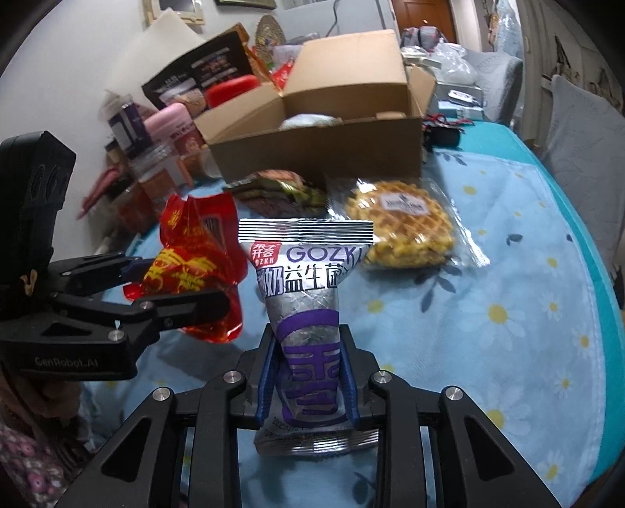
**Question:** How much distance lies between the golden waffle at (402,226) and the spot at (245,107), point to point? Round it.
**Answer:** 30 cm

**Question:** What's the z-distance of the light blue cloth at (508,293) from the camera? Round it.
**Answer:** 13 cm

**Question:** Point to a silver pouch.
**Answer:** (308,312)

